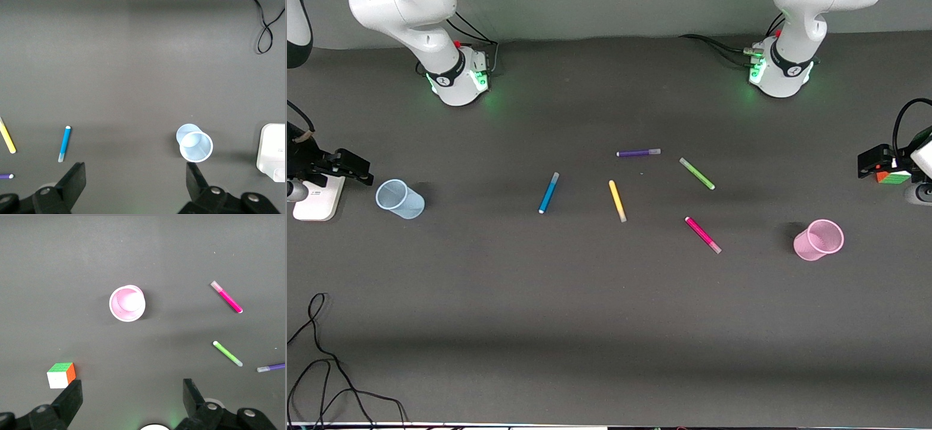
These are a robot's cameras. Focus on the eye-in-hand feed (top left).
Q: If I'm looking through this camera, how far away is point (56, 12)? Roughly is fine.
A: Looks like 506 mm.
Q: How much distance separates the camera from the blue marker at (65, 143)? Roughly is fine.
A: 574 mm or so.
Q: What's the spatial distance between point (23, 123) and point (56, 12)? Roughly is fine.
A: Around 375 mm, point to point.
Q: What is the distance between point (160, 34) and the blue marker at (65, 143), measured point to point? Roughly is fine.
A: About 464 mm apart.
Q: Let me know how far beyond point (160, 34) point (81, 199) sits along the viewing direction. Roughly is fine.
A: Point (81, 199) sits 116 mm further back.
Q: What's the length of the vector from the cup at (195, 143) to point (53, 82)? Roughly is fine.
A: Around 489 mm.
